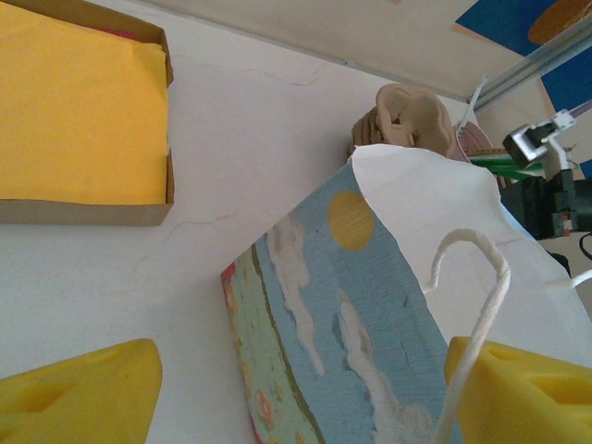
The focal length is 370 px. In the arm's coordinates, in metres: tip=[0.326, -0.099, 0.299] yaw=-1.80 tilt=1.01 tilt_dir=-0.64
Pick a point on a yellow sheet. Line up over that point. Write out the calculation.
Yellow sheet: at (83, 92)
Going straight down, the gripper lands at: (131, 382)
Offset right in the image ≈ -0.094 m
Offset up in the image ≈ 0.256 m
Image right, in the arm's axes = (cos(yaw), sin(yaw)) = (cos(-1.80), sin(-1.80)) = (-0.227, -0.974)
Image up, in the arm's axes = (-sin(yaw), cos(yaw)) = (0.974, -0.227)
Move = offset right · image right + offset up · image up = -0.094 · (-0.227, -0.974) + 0.256 · (0.974, -0.227) = (0.271, 0.033) m
Target = tip + move = (0.326, -0.099) + (0.271, 0.033) = (0.597, -0.066) m
Length of the move = √(0.271² + 0.033²) = 0.273 m
Lined up already (within 0.02 m)? 0.273 ≥ 0.02, so no
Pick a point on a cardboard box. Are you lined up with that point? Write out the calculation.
Cardboard box: at (80, 13)
Going straight down, the gripper lands at: (131, 382)
Offset right in the image ≈ -0.114 m
Offset up in the image ≈ 0.333 m
Image right, in the arm's axes = (cos(yaw), sin(yaw)) = (cos(-1.80), sin(-1.80)) = (-0.227, -0.974)
Image up, in the arm's axes = (-sin(yaw), cos(yaw)) = (0.974, -0.227)
Move = offset right · image right + offset up · image up = -0.114 · (-0.227, -0.974) + 0.333 · (0.974, -0.227) = (0.350, 0.035) m
Target = tip + move = (0.326, -0.099) + (0.350, 0.035) = (0.676, -0.064) m
Length of the move = √(0.350² + 0.035²) = 0.352 m
Lined up (within 0.02 m)? 0.352 ≥ 0.02, so no
